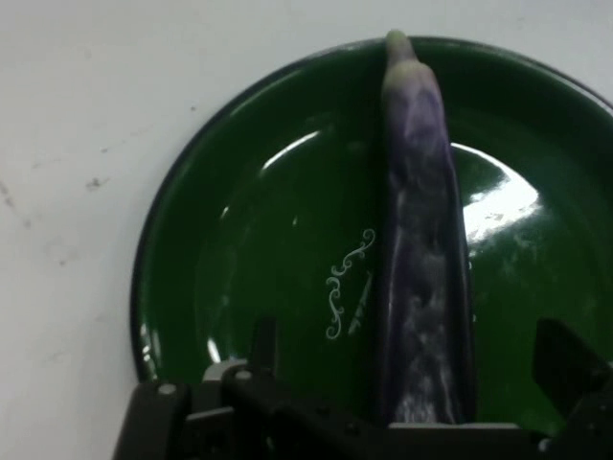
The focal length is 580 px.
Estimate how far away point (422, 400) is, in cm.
21.3
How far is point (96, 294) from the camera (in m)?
0.278
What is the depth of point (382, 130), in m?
0.289
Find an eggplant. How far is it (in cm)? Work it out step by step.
Position in the image: (421, 287)
Edges: (384, 227), (464, 227)
Apparent size = 464 - 384 = 80 px
Physical size: about 3.2 cm
Depth = focal length * physical size / apparent size = 580 * 3.2 / 80 = 23.2 cm
